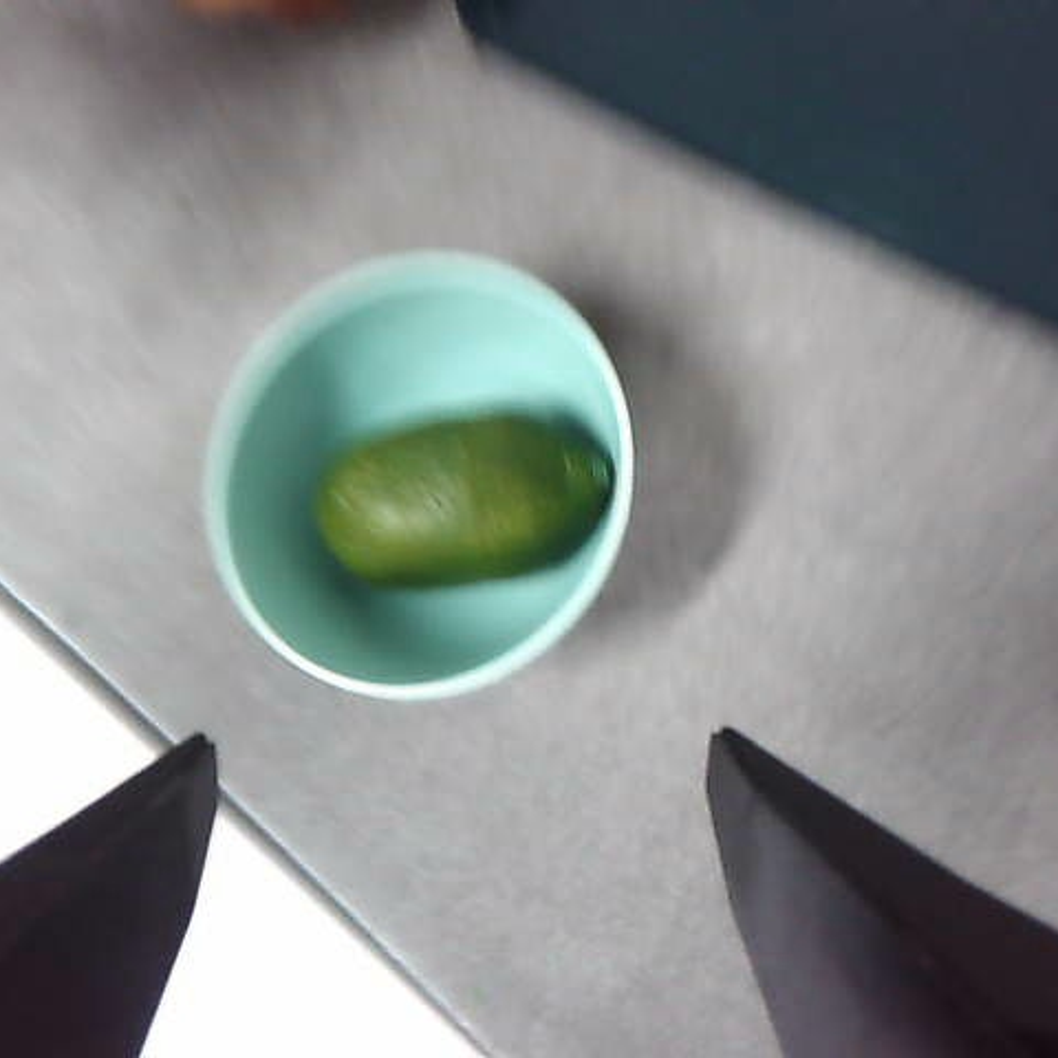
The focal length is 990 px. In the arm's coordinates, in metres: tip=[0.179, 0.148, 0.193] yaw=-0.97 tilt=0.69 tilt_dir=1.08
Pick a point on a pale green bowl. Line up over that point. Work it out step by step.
Pale green bowl: at (419, 336)
Going straight down, the gripper lands at: (675, 766)
Offset right in the picture ≈ -0.066 m
Offset up in the picture ≈ 0.125 m
Picture right, in the arm's axes = (cos(yaw), sin(yaw)) = (cos(-0.97), sin(-0.97)) = (0.565, -0.825)
Picture up, in the arm's axes = (-sin(yaw), cos(yaw)) = (0.825, 0.565)
Move = offset right × picture right + offset up × picture up = -0.066 × (0.565, -0.825) + 0.125 × (0.825, 0.565) = (0.066, 0.125) m
New position = tip + move = (0.179, 0.148) + (0.066, 0.125) = (0.245, 0.273) m
Distance to move = √(0.066² + 0.125²) = 0.141 m
Lined up to begin with (within 0.02 m)? 0.141 ≥ 0.02, so no
